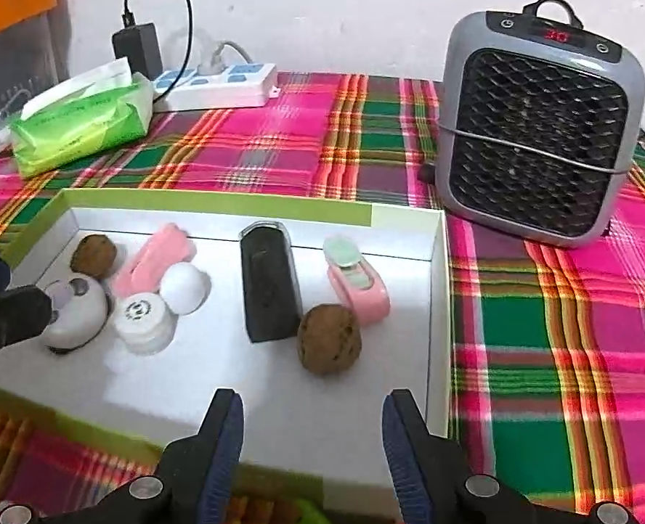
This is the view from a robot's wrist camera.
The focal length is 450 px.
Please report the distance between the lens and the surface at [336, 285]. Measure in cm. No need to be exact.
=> about 22 centimetres
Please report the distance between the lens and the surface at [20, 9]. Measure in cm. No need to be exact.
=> about 42 centimetres
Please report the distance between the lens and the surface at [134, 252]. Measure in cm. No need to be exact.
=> about 26 centimetres
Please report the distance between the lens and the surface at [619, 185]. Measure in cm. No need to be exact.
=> about 21 centimetres
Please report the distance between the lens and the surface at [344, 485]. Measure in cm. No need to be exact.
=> about 12 centimetres
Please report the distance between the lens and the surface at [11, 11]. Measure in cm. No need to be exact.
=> about 41 centimetres
